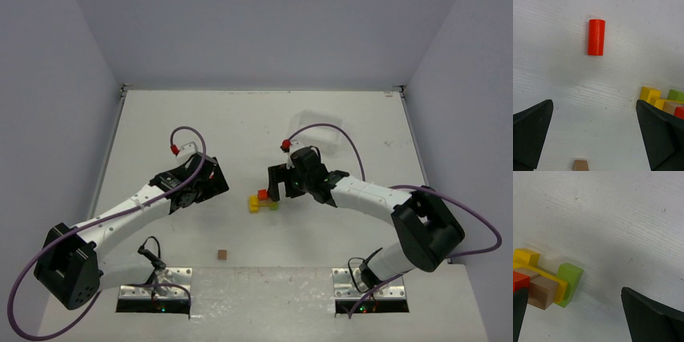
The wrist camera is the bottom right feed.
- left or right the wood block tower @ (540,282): Left
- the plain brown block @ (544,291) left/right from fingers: 31 mm to the left
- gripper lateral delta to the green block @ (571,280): 5 mm to the left
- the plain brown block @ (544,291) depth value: 157 mm
